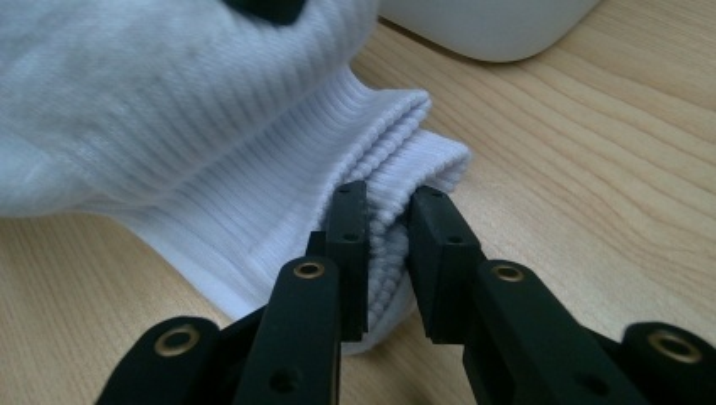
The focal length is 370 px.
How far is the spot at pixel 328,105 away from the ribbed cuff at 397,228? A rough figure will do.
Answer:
0.04 metres
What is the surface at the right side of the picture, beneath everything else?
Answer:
A wood-grain tabletop
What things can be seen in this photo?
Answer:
A white ribbed fabric item, a black two-fingered gripper, a wood-grain surface and part of a pale rounded object are in view.
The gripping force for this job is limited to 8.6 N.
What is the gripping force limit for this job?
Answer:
The gripping force limit is 8.6 N.
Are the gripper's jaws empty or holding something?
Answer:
Holding something
